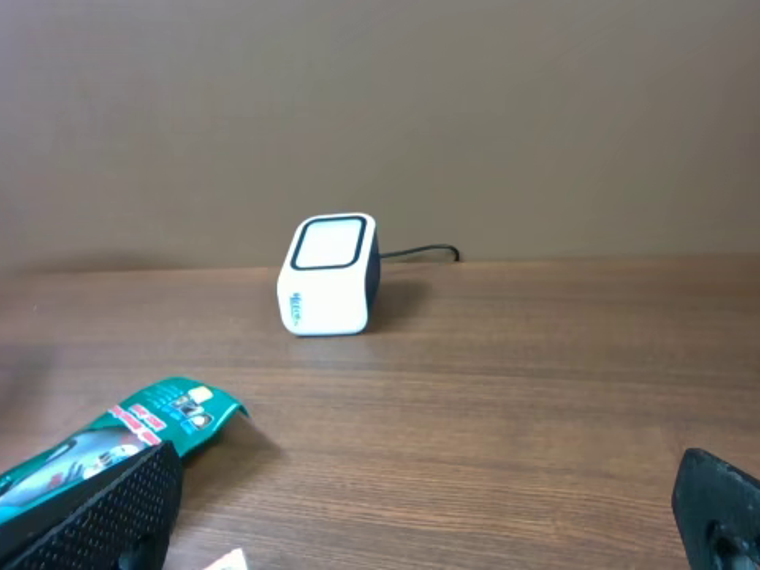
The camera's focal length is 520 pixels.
1. To bring the white barcode scanner to the teal packet, should the robot move it toward the left or the right side of the image? Return JSON.
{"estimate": "left"}
2. Relative to the teal packet, is the white barcode scanner up or down in the image? Return JSON.
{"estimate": "up"}
